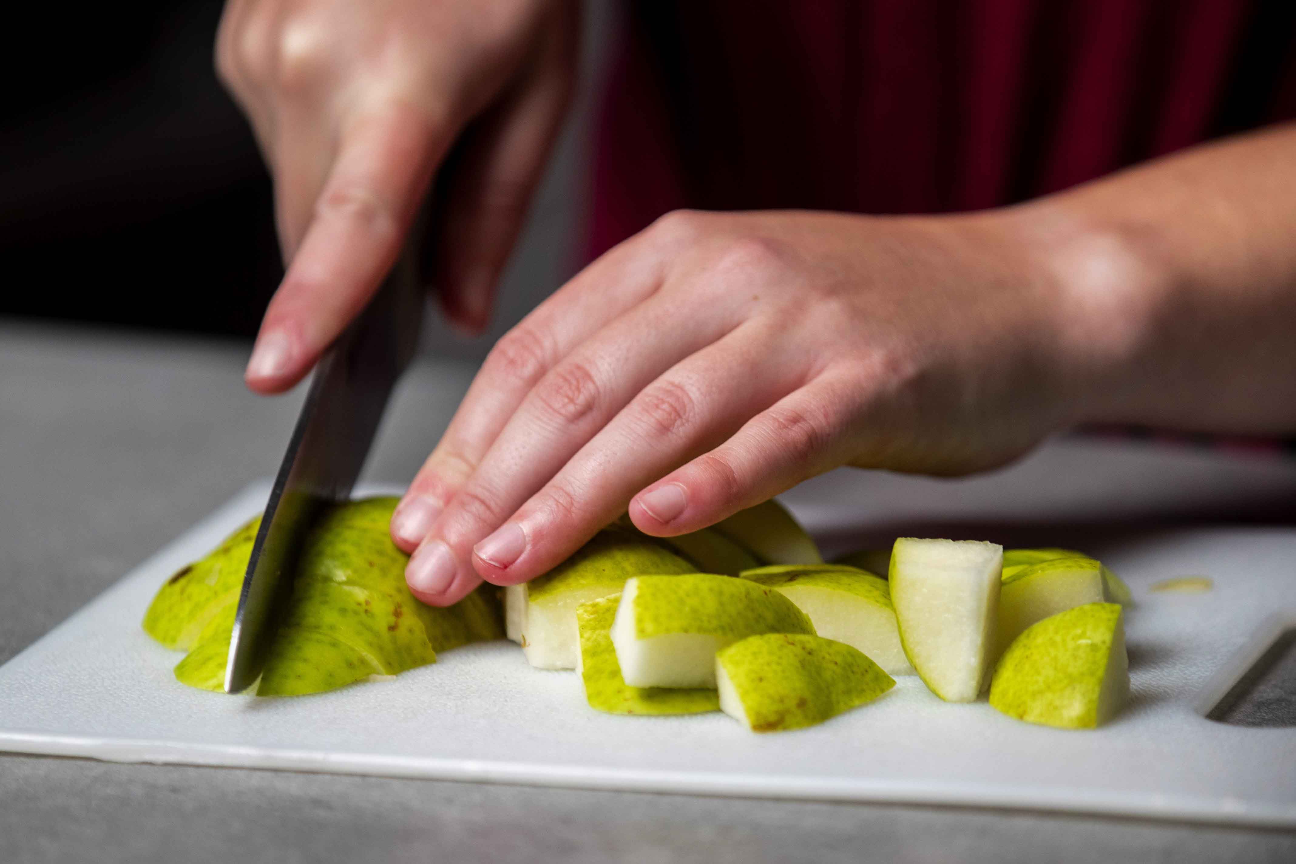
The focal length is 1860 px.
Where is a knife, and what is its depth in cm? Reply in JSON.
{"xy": [323, 455], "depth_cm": 47.3}
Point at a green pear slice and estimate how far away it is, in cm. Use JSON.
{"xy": [692, 625], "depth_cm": 39.1}
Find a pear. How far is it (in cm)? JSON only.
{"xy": [322, 611], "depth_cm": 42.3}
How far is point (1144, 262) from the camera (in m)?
0.513
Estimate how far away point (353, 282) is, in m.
0.512
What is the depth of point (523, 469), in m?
0.447
